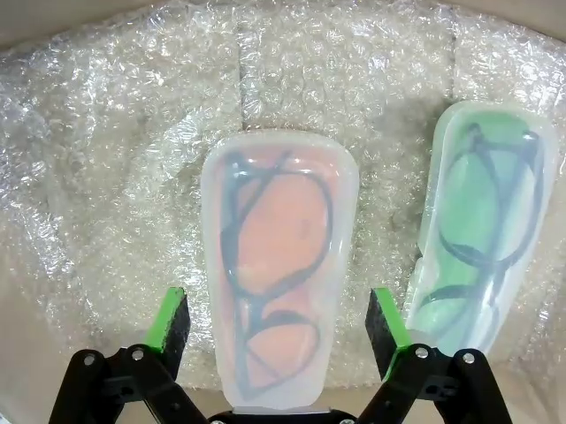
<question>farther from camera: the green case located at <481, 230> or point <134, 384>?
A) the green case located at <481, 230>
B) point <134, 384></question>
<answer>A</answer>
